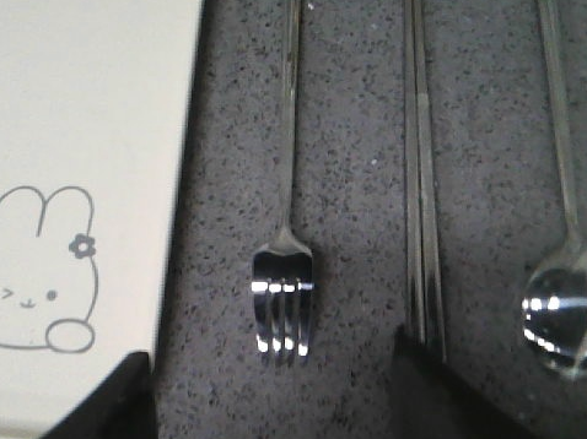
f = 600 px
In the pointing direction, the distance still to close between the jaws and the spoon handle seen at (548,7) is one hundred ninety-three millimetres.
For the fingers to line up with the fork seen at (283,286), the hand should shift five millimetres to the right.
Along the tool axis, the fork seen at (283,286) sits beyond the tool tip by one hundred twelve millimetres.
